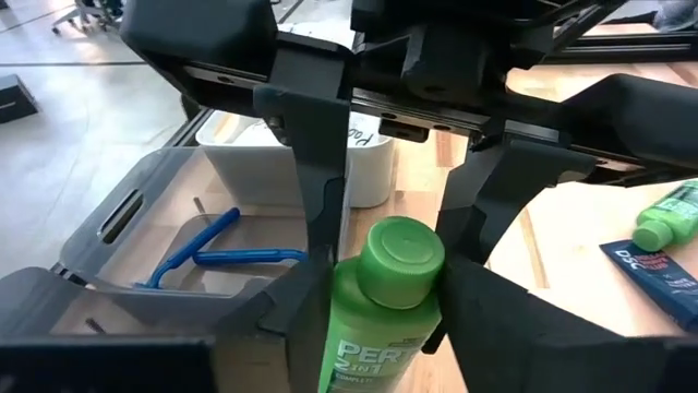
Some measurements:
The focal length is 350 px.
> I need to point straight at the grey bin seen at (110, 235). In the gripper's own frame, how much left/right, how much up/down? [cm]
20.8 to the left; 6.9 down
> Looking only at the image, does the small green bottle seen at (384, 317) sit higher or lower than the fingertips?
lower
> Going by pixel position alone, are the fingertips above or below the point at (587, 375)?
above
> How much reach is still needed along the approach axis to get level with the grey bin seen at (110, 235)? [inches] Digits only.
6.4
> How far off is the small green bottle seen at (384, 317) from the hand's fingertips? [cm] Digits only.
1.7
